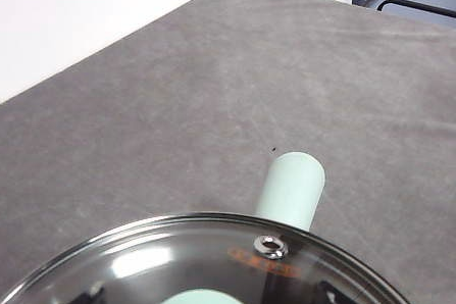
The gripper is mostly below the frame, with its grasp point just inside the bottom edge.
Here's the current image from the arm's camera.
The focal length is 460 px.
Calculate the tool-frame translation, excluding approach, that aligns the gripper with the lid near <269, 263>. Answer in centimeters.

Shift 2.3 centimeters right and 2.4 centimeters down.

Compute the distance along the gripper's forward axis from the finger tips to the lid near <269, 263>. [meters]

0.060 meters or so.

